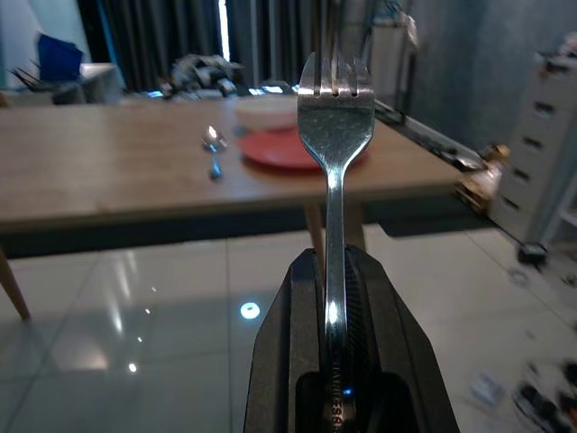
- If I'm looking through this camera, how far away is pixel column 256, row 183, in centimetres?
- Roughly 47.7 cm.
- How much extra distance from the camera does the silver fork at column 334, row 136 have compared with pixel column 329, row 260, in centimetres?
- Roughly 3.3 cm.
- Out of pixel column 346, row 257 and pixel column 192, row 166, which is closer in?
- Pixel column 346, row 257.
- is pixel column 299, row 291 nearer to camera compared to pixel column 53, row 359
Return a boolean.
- True
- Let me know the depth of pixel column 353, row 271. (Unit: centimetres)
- Roughly 8.6 cm.
